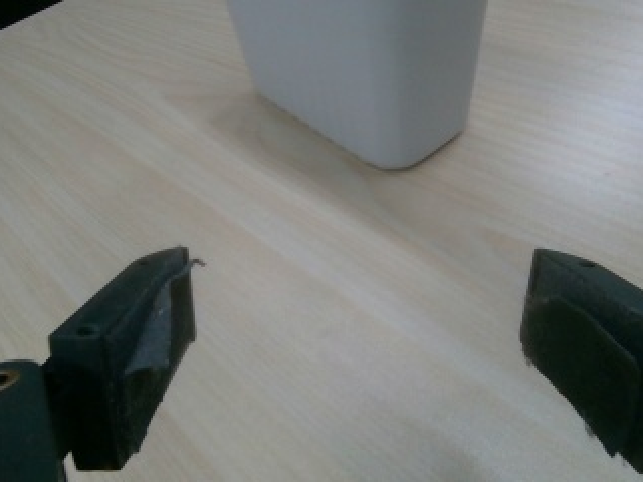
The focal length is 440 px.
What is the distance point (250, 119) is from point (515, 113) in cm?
16.1

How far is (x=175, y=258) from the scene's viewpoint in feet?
0.302

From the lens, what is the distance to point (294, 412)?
0.164 metres

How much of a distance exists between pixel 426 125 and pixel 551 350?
150 mm

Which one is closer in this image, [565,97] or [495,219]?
[495,219]

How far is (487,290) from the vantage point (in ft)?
0.606

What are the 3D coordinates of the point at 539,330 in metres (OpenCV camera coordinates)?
(0.046, 0.019, 0.092)

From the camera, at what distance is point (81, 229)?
0.792ft

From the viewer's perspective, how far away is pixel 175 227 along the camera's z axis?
0.232 meters

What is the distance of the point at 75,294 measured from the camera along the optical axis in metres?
0.213

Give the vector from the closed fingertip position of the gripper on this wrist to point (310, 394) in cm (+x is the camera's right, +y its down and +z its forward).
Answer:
(-1.2, 5.3, 5.5)

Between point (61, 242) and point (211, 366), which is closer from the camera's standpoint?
point (211, 366)

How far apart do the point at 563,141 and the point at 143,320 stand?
0.768 feet

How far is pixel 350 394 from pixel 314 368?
18mm

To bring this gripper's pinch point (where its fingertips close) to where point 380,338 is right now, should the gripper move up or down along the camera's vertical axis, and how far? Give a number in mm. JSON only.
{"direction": "down", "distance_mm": 33}

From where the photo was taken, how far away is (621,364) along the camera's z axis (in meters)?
0.070

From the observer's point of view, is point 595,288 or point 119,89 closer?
point 595,288

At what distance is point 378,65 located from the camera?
0.602ft

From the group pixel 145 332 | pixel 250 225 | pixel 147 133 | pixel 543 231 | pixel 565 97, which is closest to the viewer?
pixel 145 332

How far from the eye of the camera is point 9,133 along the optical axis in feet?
1.033

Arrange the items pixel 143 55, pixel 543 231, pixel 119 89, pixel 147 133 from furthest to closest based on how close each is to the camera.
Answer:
pixel 143 55 > pixel 119 89 > pixel 147 133 > pixel 543 231

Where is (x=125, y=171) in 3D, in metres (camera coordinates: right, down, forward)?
(-0.121, -0.043, 0.268)

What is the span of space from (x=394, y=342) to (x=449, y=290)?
0.034 metres

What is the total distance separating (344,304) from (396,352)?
31 millimetres

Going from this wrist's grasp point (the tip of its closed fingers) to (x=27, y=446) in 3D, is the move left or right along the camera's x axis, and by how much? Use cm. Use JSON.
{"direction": "left", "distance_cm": 4.2}

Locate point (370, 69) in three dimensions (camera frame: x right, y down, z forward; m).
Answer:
(0.021, -0.073, 0.186)

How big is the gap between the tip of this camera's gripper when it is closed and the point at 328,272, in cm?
8.9
